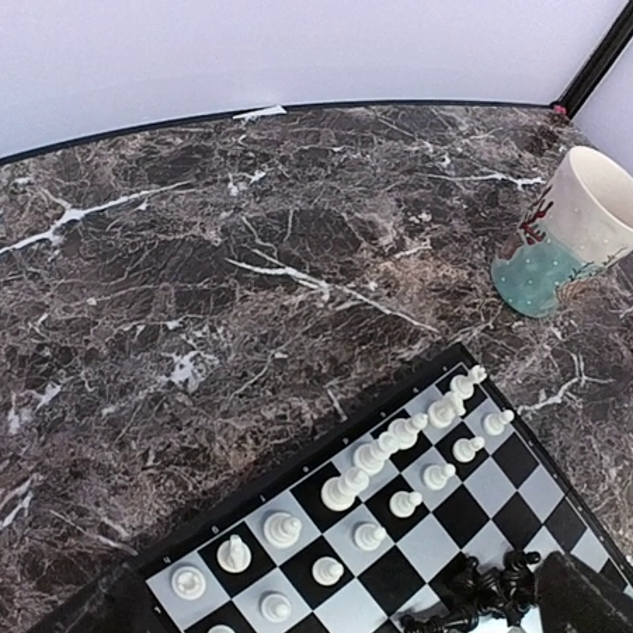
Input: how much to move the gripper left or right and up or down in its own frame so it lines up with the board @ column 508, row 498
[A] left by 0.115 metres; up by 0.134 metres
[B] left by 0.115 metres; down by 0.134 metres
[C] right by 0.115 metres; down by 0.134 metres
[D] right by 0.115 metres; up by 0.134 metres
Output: [C] right by 0.115 metres; down by 0.134 metres
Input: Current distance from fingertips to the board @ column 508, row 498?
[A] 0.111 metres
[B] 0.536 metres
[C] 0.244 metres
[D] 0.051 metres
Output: [C] 0.244 metres
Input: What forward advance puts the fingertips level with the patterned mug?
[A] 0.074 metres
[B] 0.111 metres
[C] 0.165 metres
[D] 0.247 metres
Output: [D] 0.247 metres
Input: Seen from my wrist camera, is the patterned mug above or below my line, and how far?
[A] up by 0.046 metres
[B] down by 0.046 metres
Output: [A] up by 0.046 metres
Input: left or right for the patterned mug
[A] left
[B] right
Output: [B] right
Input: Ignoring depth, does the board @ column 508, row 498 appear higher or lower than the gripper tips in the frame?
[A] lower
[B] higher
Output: [B] higher
